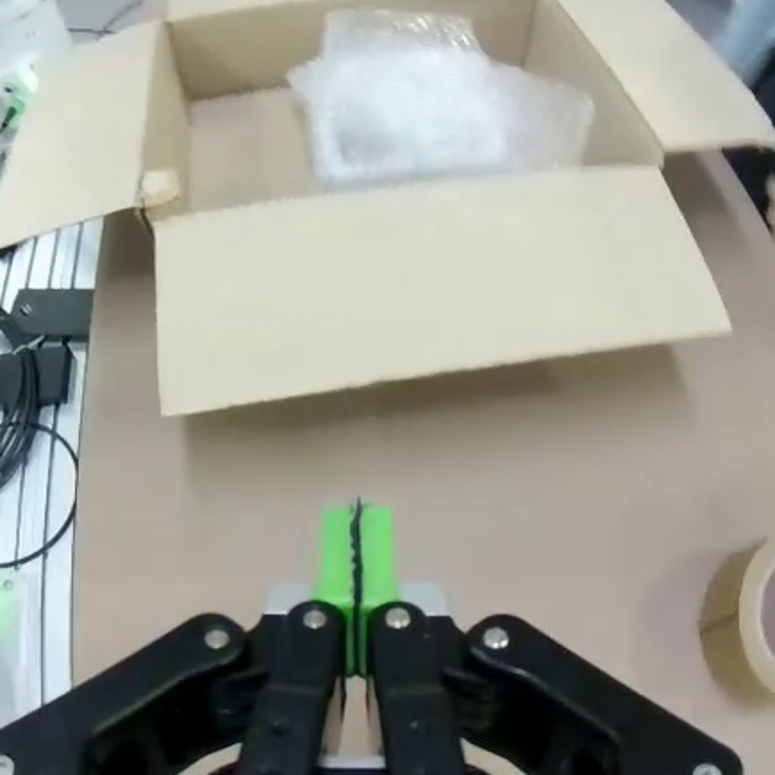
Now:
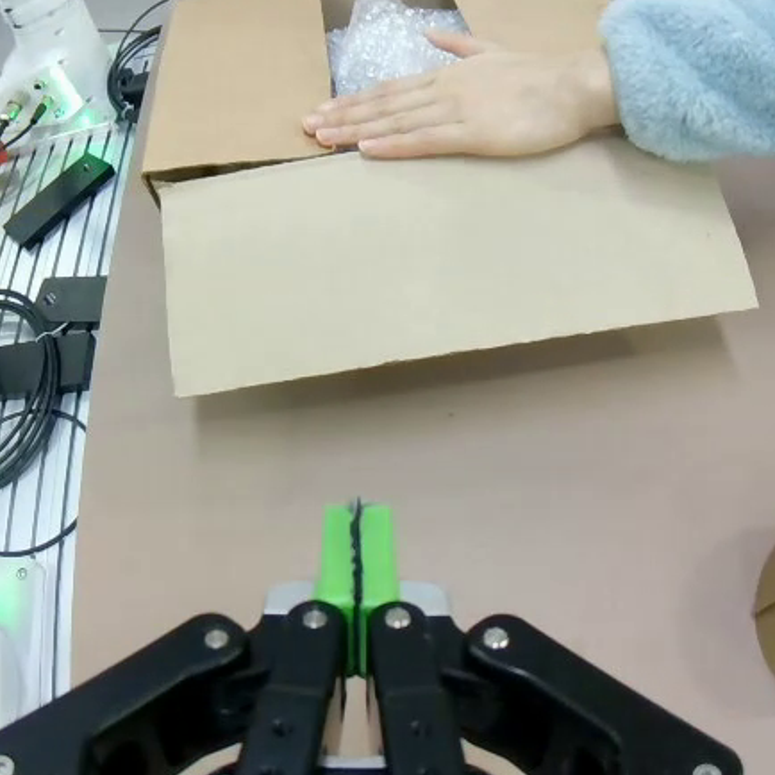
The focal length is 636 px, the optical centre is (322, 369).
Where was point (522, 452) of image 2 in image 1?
[491, 477]
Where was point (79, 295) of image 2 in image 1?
[54, 308]
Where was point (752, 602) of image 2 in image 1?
[697, 619]
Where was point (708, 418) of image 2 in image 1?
[662, 446]
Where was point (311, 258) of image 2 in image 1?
[304, 302]
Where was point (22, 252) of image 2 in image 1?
out of view
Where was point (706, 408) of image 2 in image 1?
[660, 435]
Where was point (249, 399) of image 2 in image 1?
[236, 425]
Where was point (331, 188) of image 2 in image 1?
[320, 232]
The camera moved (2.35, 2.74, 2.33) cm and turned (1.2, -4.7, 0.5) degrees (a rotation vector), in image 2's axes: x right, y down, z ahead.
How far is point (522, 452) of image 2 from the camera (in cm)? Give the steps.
In image 1: (491, 477)
Lens distortion: small
Corrected for the turn = (491, 477) rotated by (-1.2, 4.7, -0.5) degrees = (550, 492)
Shift in y = 492 − 452 = 40 px
Pixels from centre = 492 − 369 = 123 px
Depth = (focal length × move down − pixels from centre × move ahead) ÷ shift = (636 × 2.74 − 123 × 2.33) ÷ 40 = (1742.64 − 286.59) ÷ 40 = 1456.05 ÷ 40 = 36.4 cm
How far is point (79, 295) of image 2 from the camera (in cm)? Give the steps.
In image 1: (54, 308)
Lens distortion: too large to triangulate
Depth by eye ≈ 63.6 cm
